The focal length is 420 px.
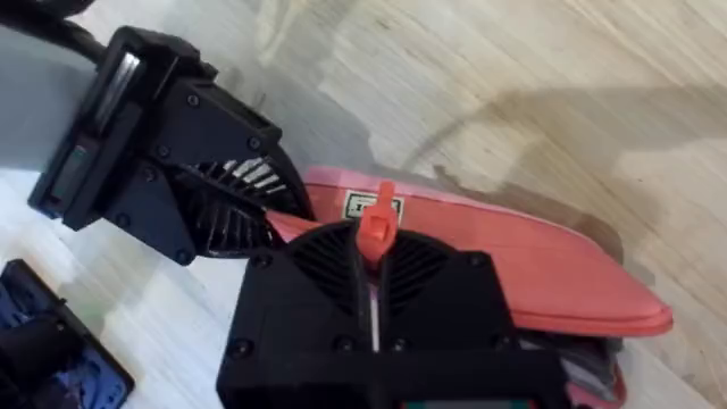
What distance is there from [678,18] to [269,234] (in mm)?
278

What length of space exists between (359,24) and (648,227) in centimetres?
24.7

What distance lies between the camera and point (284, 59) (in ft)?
1.107

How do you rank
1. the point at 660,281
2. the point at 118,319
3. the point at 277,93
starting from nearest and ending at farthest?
the point at 660,281 → the point at 277,93 → the point at 118,319

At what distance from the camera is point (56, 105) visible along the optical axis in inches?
6.98

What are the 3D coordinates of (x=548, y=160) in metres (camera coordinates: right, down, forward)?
(0.124, -0.026, 0.287)

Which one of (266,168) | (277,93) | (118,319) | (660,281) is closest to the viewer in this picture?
(266,168)

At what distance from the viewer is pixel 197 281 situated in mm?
396

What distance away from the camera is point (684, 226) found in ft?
0.879

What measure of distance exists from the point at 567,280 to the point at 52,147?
0.845ft

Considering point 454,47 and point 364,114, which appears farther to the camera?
point 364,114

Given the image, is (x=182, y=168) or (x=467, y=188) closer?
(x=182, y=168)

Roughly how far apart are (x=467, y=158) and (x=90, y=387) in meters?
0.465

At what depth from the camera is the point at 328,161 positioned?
338 mm

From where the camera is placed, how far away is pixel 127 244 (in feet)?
1.366

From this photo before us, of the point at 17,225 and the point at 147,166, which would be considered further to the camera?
the point at 17,225

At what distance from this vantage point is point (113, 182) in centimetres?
20.4

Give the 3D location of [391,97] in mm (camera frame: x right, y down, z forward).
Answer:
(17, -77, 315)

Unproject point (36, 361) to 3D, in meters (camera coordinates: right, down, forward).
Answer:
(-0.326, 0.161, 0.408)

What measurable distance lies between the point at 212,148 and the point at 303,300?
0.326 ft

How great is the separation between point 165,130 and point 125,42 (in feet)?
0.135

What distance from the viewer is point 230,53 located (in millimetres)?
352

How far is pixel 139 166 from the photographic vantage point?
0.205 meters
